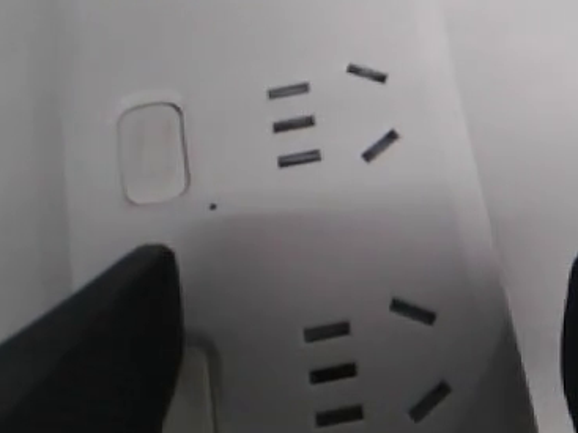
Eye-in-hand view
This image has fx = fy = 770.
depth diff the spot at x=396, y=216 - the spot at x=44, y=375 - 4 cm
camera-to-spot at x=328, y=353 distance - 12 cm
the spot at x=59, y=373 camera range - 8 cm
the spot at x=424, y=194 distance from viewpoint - 13 cm
